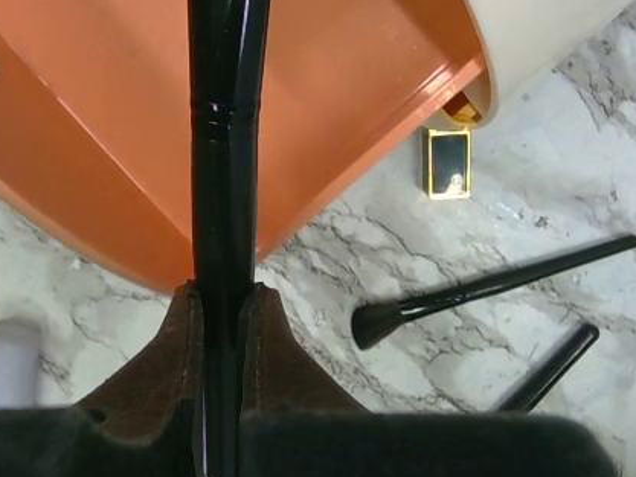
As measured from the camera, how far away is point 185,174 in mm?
180

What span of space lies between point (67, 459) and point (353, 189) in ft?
1.077

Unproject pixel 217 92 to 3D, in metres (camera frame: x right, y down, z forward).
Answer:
(-0.019, -0.028, 0.113)

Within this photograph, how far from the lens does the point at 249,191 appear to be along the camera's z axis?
4.94 inches

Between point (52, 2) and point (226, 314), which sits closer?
point (226, 314)

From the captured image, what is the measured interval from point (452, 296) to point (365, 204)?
77 mm

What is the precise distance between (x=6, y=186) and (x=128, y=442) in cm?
9.2

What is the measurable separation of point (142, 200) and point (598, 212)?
290 mm

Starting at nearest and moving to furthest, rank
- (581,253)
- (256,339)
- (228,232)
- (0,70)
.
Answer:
(256,339), (228,232), (0,70), (581,253)

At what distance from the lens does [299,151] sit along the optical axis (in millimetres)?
185

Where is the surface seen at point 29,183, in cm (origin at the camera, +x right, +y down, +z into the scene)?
(-6.6, -1.3, 13.1)

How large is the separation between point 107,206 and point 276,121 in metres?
0.058

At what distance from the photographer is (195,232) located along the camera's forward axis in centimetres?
13.0

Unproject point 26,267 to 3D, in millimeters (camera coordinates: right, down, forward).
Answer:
(-191, 19, 376)

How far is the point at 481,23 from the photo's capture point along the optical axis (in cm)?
12.7

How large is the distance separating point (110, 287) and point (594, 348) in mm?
308

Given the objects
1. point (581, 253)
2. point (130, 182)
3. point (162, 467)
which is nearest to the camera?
point (162, 467)

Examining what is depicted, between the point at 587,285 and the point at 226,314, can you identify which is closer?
the point at 226,314

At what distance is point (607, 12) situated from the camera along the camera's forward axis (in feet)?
0.510

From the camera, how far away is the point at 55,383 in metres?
0.396

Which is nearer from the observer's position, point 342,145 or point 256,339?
point 256,339

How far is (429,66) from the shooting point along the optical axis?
176mm

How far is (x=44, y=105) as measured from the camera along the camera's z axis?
0.167 meters
